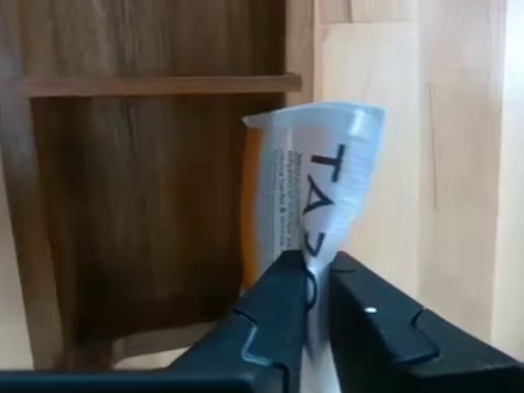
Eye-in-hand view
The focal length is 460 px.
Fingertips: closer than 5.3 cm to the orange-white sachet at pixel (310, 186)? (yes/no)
yes

